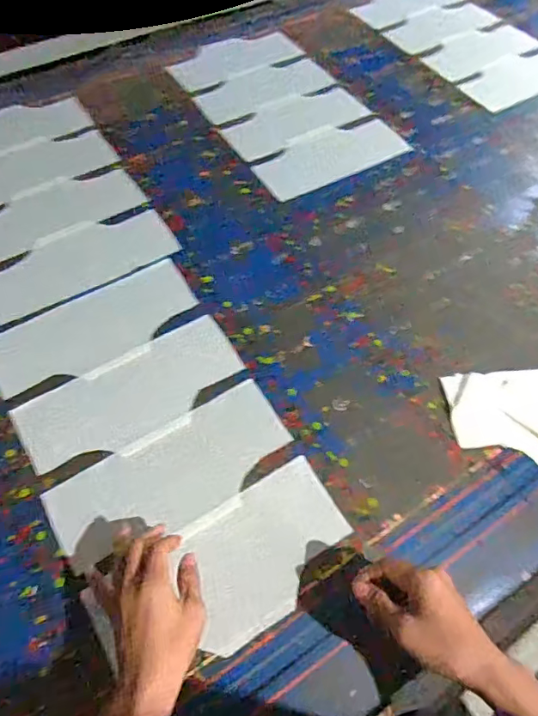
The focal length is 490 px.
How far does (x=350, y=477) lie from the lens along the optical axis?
592mm

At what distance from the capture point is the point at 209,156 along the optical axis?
34.54 inches

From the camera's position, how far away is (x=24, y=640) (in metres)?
0.496

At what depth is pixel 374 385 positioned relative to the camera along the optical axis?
25.59 inches

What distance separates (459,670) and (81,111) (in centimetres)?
104.9

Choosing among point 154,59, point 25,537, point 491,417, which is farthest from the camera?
point 154,59

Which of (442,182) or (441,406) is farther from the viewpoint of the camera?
(442,182)

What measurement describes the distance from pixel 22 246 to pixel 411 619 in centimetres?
72.6

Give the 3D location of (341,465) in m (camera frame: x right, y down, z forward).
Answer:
(0.089, 0.132, 0.598)

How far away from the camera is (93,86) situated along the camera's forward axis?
3.232 ft

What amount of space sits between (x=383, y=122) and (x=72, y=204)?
0.584 meters

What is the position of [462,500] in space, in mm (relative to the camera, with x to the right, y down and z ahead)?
(230, 169, 577)

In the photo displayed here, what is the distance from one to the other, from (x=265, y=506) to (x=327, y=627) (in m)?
0.140

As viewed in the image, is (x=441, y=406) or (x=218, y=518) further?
(x=441, y=406)

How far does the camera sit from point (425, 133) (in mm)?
889

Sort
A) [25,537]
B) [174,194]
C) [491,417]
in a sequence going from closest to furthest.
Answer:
[25,537] → [491,417] → [174,194]

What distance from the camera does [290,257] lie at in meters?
0.764

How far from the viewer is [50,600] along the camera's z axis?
52.0cm

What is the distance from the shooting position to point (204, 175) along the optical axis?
33.72 inches

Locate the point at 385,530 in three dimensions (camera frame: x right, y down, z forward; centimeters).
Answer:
(13.4, 19.9, 56.0)

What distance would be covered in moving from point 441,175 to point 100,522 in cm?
76.7

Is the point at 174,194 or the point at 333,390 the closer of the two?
the point at 333,390

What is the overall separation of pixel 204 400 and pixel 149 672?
1.037 feet
